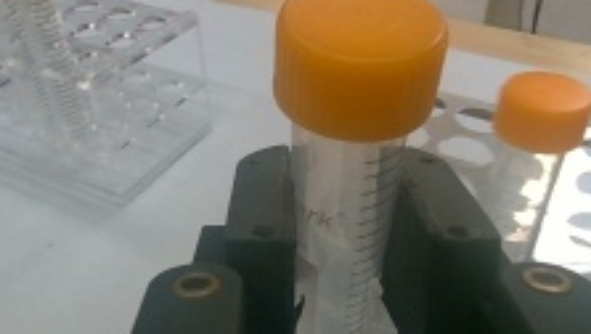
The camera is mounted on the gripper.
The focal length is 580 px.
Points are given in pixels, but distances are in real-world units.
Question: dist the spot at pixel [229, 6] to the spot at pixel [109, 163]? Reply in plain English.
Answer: The spot at pixel [229, 6] and the spot at pixel [109, 163] sit about 22.8 cm from each other.

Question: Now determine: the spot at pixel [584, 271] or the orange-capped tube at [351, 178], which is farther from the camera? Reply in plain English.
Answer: When the spot at pixel [584, 271] and the orange-capped tube at [351, 178] are compared by camera distance, the farther is the spot at pixel [584, 271].

